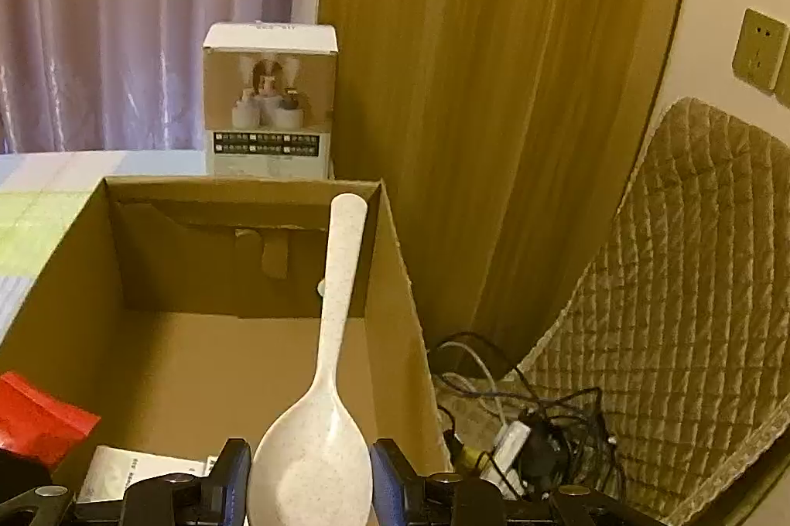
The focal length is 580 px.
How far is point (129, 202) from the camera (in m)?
0.421
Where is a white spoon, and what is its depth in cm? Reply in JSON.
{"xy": [310, 483], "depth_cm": 14.3}
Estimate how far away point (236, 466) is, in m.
0.119
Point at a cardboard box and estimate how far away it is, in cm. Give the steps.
Location: (258, 134)
Opposite edges: (202, 98), (333, 102)
Apparent span = √((333 − 202)² + (102 − 98)²) = 131 px
Physical span ≈ 13.2 cm
Depth = focal length × physical span / apparent span = 580 × 13.2 / 131 = 58.4 cm
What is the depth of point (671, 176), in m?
0.616
